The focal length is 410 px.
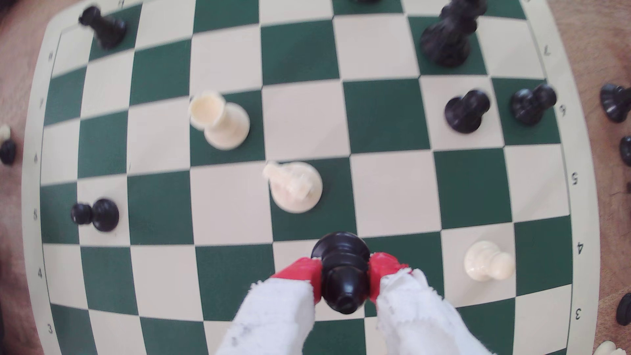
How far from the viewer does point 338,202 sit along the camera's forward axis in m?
0.175

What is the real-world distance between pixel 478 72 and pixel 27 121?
0.271 m

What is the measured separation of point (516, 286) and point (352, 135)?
106mm

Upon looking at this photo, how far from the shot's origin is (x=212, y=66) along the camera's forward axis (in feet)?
0.603

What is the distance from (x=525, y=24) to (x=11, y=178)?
1.085 ft

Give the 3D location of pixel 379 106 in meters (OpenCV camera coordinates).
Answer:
(0.021, -0.036, 0.180)

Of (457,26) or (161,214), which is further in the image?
(161,214)

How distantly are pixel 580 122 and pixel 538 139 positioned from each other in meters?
0.034

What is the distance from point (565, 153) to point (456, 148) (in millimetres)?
64

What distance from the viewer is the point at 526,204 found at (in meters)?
0.173

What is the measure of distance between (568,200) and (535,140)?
0.118 feet

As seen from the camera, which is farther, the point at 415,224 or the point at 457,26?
the point at 415,224

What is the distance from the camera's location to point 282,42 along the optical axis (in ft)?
0.605

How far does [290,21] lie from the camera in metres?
0.186

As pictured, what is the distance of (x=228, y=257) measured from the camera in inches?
6.82

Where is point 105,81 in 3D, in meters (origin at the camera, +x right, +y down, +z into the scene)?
(-0.126, -0.058, 0.185)

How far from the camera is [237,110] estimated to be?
0.561 ft

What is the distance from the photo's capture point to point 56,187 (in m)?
0.179

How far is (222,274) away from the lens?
172mm

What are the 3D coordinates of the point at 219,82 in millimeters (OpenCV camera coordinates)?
(-53, -50, 183)

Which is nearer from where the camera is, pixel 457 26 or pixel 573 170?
pixel 457 26
